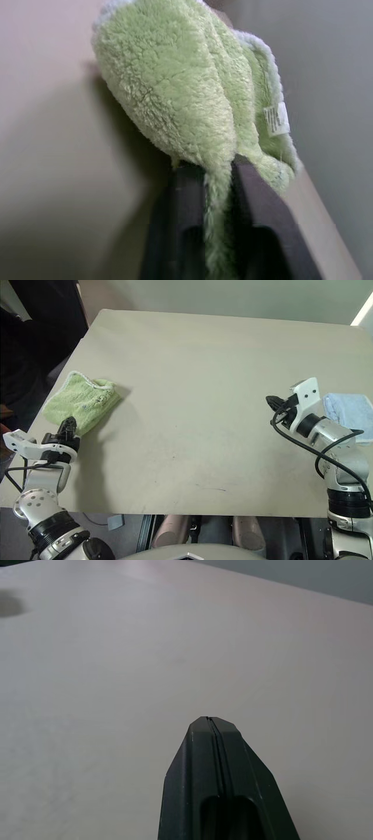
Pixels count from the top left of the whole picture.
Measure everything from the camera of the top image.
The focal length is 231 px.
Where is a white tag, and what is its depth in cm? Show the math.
Location: (276, 118)
Opposite edges: (274, 106), (280, 134)
Apparent span = √((280 − 274)² + (134 − 106)²) = 29 px
True span ≈ 1.7 cm
Distance from the camera = focal length × true span ÷ apparent span = 231 × 1.7 ÷ 29 = 13.5 cm
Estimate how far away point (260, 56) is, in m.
0.139
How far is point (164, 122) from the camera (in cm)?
8.1
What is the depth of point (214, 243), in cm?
6.8
